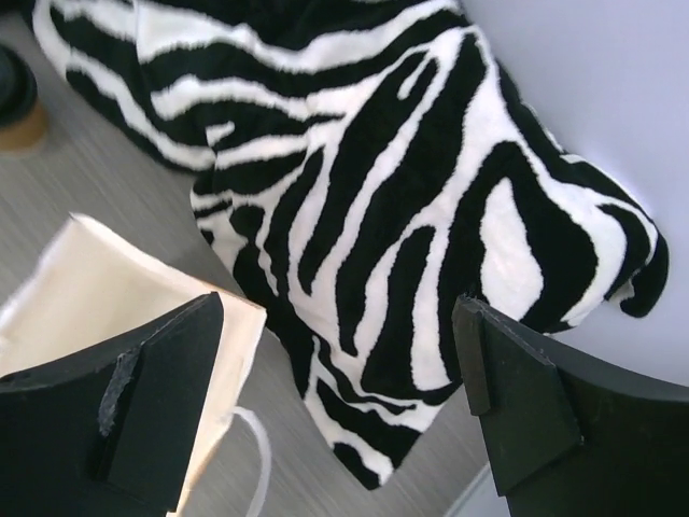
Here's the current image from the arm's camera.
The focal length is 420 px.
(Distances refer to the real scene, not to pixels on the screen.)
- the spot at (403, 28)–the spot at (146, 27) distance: 23.4 centimeters.
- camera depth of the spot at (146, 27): 38.3 centimeters.
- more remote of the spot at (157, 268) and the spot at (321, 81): The spot at (321, 81).
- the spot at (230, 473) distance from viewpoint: 45.7 centimeters.
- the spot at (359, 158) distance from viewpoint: 36.7 centimeters.
